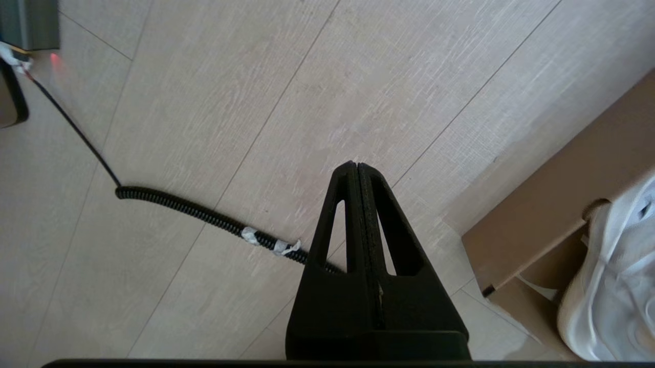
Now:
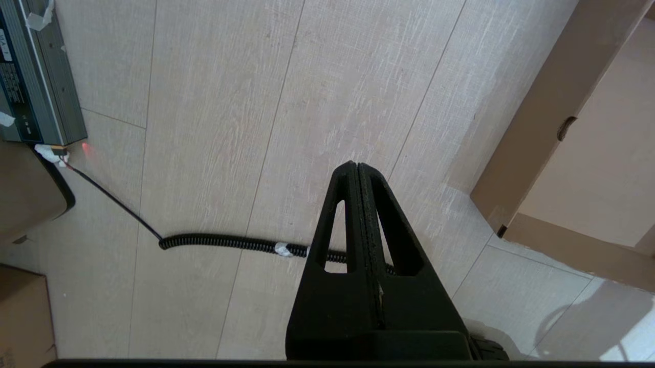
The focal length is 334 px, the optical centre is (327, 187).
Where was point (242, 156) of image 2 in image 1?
[234, 125]
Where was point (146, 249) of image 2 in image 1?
[99, 191]
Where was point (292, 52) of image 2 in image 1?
[323, 28]
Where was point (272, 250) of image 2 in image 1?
[238, 233]
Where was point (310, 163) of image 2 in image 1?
[307, 155]
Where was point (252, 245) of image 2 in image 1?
[219, 221]
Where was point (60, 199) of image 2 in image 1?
[11, 109]
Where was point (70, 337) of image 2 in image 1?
out of view
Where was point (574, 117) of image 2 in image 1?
[608, 201]
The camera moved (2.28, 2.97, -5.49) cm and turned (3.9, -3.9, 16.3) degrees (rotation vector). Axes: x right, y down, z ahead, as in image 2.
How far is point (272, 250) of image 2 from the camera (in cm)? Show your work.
Match in image 1: (238, 233)
Lens distortion: small
Corrected for the turn = (238, 233) rotated by (-3.9, 3.9, -16.3) degrees = (280, 275)
Disparity in y = 275 - 250 = 25 px
Pixels from centre = 275 - 187 = 88 px
Depth = (focal length * move down - pixels from centre * move ahead) / disparity = (334 * 2.97 - 88 * (-5.49)) / 25 = (991.98 - (-483.12)) / 25 = 1475.1 / 25 = 59.0 cm
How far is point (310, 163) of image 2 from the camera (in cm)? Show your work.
Match in image 1: (307, 155)
Lens distortion: small
Corrected for the turn = (307, 155) rotated by (-3.9, 3.9, -16.3) degrees = (325, 181)
Disparity in y = 181 - 163 = 18 px
Pixels from centre = 181 - 187 = -6 px
Depth = (focal length * move down - pixels from centre * move ahead) / disparity = (334 * 2.97 - (-6) * (-5.49)) / 18 = (991.98 - 32.94) / 18 = 959.04 / 18 = 53.3 cm
